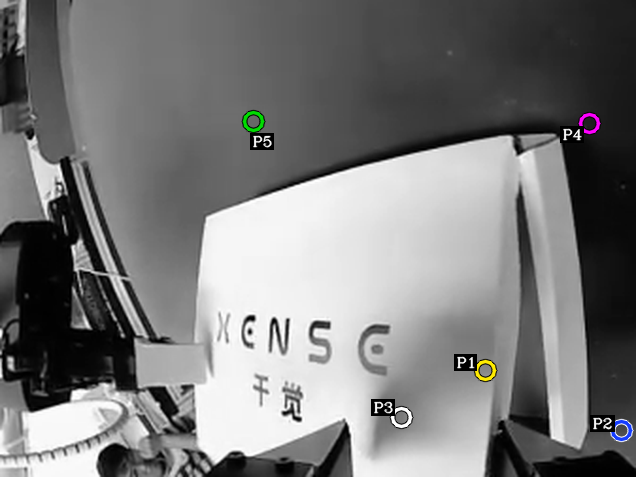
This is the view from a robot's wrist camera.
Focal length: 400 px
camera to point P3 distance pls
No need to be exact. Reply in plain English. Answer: Point P3 sits about 0.10 m away.
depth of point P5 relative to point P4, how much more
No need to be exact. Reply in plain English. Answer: Just about 0.13 m.
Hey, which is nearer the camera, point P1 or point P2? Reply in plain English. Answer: The nearer one is point P1.
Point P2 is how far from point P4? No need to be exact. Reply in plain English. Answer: Around 0.14 m.
